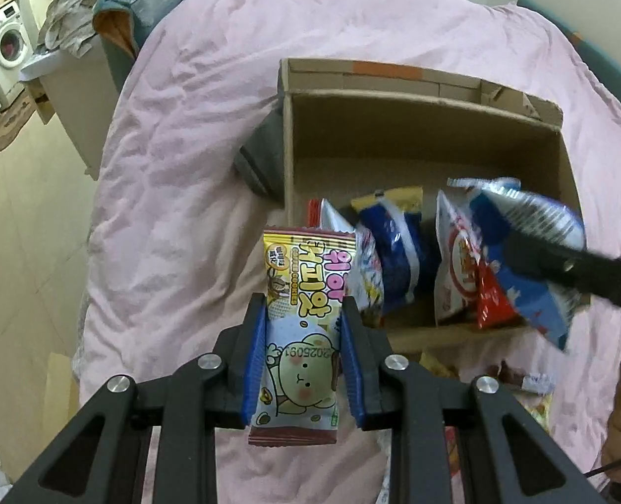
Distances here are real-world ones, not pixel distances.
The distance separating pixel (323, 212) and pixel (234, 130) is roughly 21 cm.
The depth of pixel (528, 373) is 24 cm.
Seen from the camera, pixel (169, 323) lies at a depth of 24 cm.
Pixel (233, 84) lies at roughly 38 cm from the camera.
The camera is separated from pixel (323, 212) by 22 cm.
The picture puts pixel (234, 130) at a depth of 35 cm.
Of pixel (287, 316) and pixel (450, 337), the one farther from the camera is pixel (450, 337).
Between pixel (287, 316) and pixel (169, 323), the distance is 18 cm.
